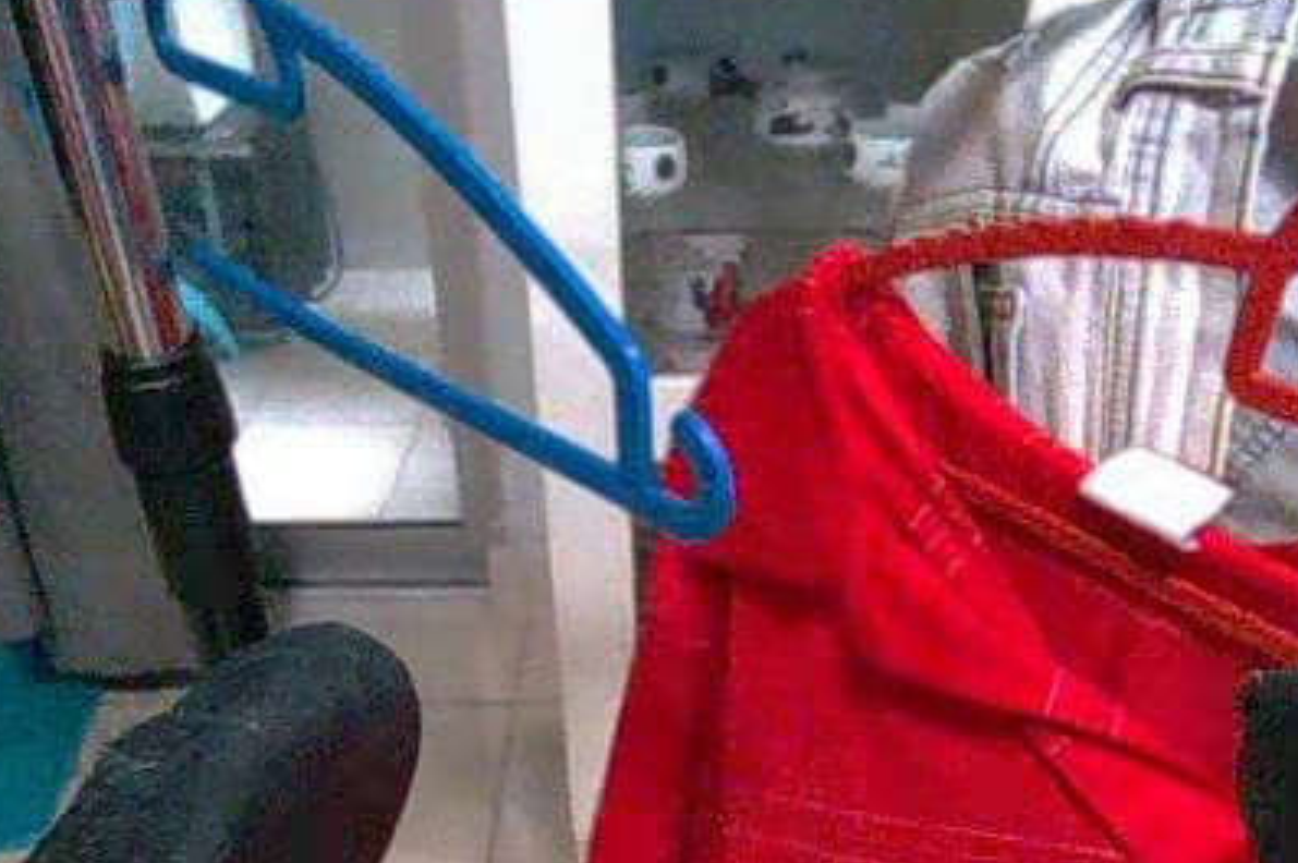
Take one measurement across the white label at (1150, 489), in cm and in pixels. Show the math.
Physical span ≈ 2.7 cm
Edge pixels: (1098, 462), (1211, 520)
Span in pixels = sqrt((1211 - 1098)^2 + (520 - 462)^2) = 127 px
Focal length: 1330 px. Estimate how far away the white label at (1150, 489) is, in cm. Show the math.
Distance from the camera = focal length * physical span / span in pixels = 1330 * 2.7 / 127 = 28.3 cm
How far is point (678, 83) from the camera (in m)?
0.881
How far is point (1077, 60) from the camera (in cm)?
34.9
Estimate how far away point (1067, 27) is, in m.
0.362
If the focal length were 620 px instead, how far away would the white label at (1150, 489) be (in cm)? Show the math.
Distance from the camera = focal length * physical span / span in pixels = 620 * 2.7 / 127 = 13.2 cm
